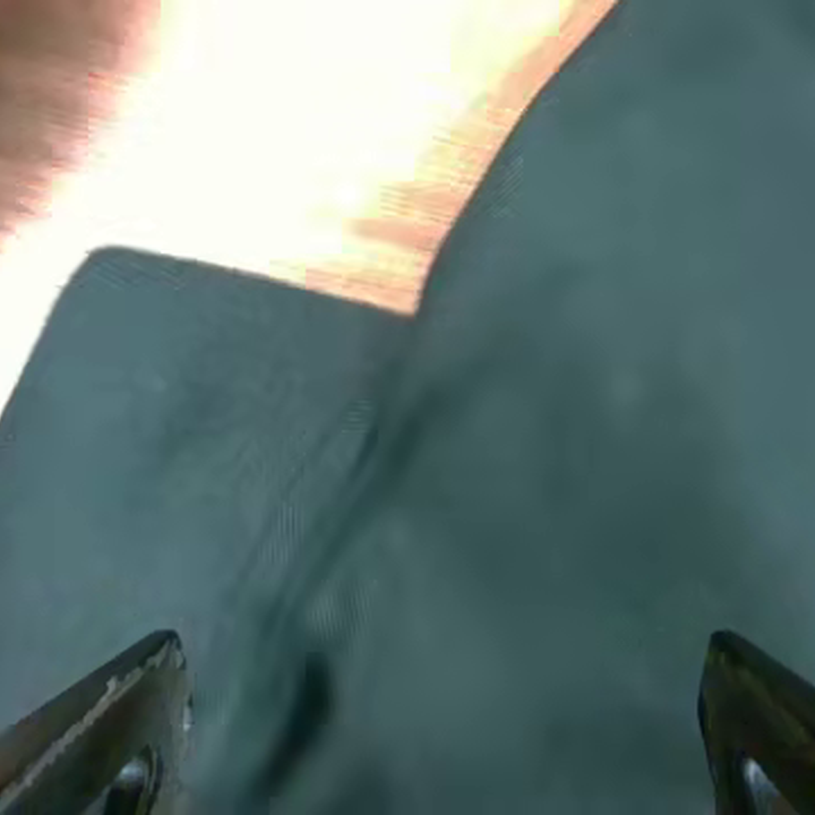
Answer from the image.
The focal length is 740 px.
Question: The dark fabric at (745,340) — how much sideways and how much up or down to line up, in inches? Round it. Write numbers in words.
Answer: right by three inches / up by zero inches

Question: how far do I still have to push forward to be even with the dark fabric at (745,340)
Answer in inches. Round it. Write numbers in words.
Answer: four inches

